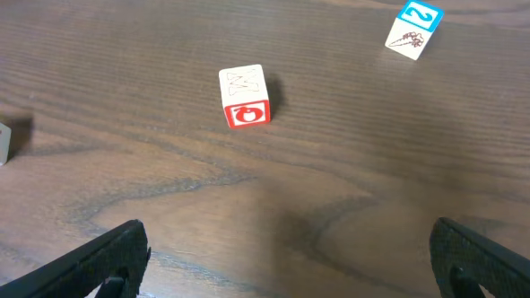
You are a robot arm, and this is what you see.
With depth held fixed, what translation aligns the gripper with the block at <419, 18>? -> 10.3cm right / 6.1cm up.
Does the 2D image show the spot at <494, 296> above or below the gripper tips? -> Below.
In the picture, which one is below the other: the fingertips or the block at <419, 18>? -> The fingertips.
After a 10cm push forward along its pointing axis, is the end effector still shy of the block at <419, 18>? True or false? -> True.
